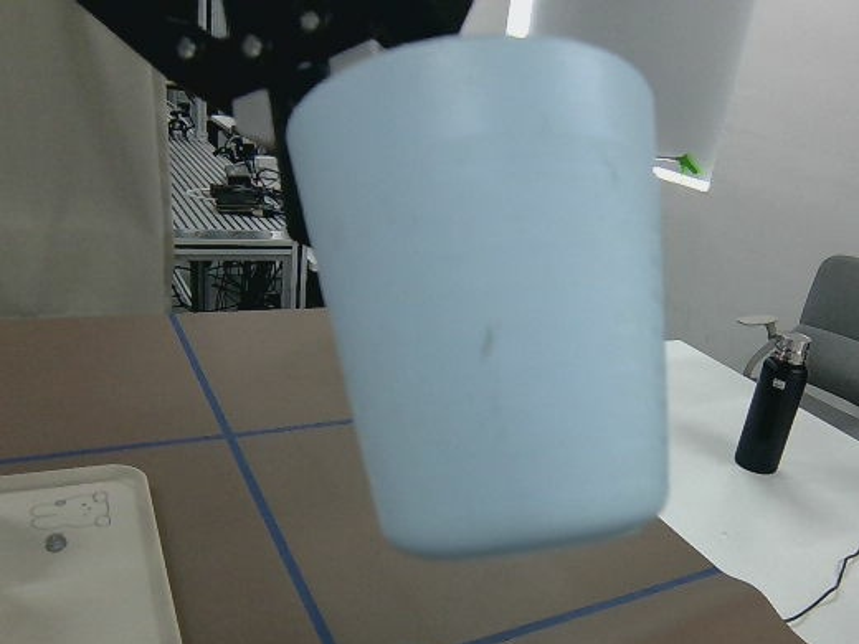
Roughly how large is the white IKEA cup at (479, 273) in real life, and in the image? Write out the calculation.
True span: about 9.9 cm
Edge pixels: (464, 38), (497, 551)
Apparent span = sqrt((497 - 464)^2 + (551 - 38)^2) = 514 px
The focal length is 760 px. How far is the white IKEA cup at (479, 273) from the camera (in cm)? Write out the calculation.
Distance from the camera = focal length * true span / apparent span = 760 * 9.9 / 514 = 14.6 cm
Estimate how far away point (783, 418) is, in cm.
120.1
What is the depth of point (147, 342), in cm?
107.1
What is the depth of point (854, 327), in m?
2.437
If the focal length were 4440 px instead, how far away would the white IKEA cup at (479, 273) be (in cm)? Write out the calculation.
Distance from the camera = focal length * true span / apparent span = 4440 * 9.9 / 514 = 85.5 cm
